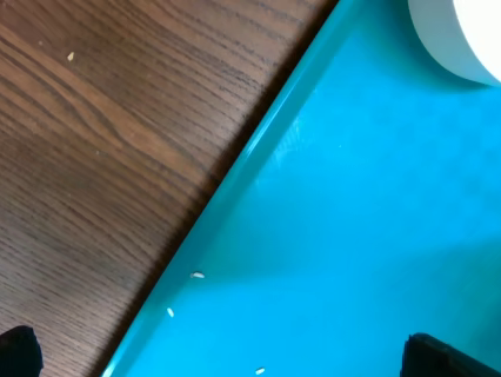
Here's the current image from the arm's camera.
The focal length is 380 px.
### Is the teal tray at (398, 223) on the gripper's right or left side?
right

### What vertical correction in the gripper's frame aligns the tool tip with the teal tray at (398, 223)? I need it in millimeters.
27 millimeters down

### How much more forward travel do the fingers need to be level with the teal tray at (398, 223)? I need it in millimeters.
119 millimeters

